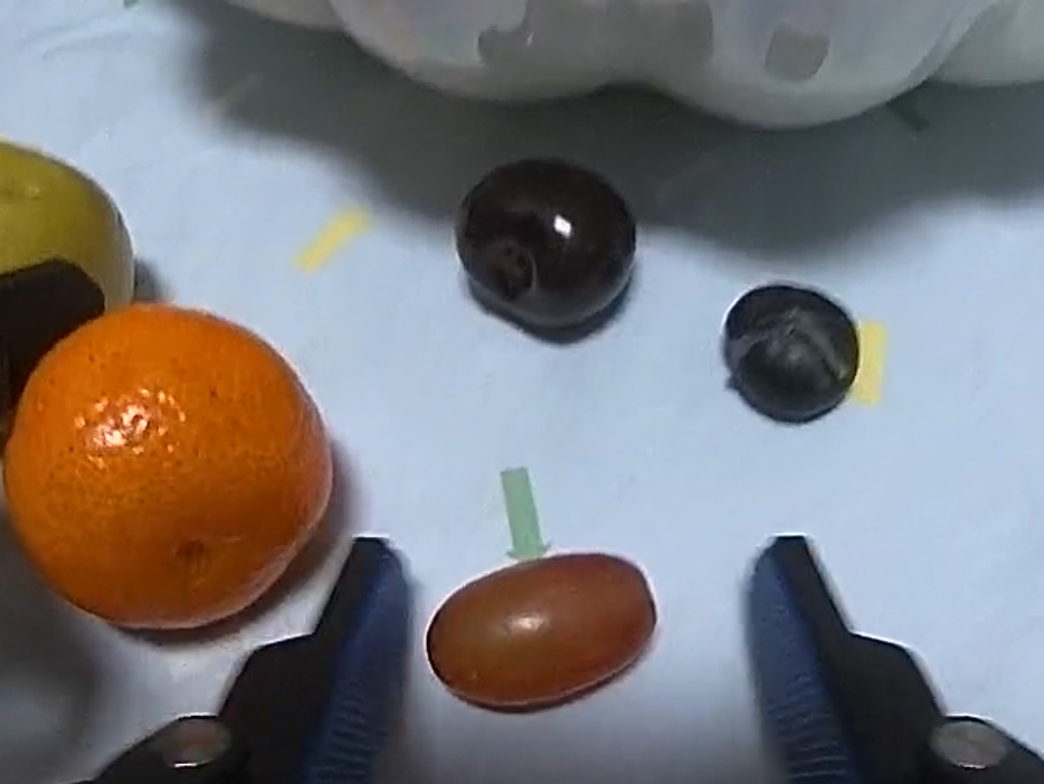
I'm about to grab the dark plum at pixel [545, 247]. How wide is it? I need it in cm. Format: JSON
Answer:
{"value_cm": 2.9}
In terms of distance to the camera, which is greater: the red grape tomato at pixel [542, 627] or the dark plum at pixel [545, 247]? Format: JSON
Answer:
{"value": "dark plum"}
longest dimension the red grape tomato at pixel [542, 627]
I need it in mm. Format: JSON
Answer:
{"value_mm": 29}
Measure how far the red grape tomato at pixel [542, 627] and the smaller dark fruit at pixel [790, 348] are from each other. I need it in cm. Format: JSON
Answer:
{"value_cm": 5.5}
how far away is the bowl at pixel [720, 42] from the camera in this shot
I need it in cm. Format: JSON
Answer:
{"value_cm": 12.1}
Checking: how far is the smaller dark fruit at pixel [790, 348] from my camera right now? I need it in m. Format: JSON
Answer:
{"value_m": 0.137}
